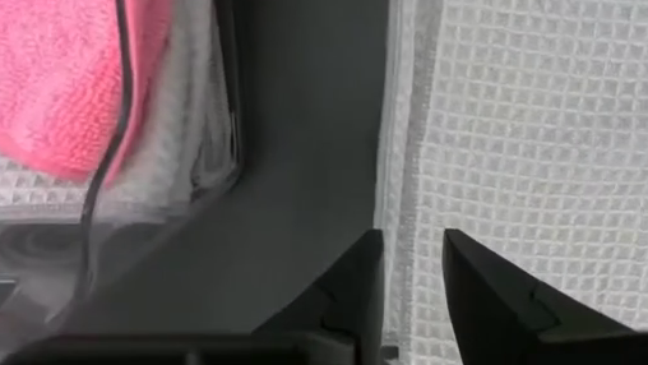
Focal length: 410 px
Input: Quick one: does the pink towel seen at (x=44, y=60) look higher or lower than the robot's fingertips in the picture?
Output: higher
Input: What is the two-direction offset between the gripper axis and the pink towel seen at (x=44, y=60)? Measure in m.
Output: left by 0.129, then up by 0.045
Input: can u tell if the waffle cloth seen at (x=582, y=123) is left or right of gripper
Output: right
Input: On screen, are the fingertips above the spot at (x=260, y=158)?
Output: no
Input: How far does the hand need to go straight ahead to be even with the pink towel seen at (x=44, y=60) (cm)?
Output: 5.4
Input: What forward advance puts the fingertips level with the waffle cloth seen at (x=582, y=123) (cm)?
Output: 7.5
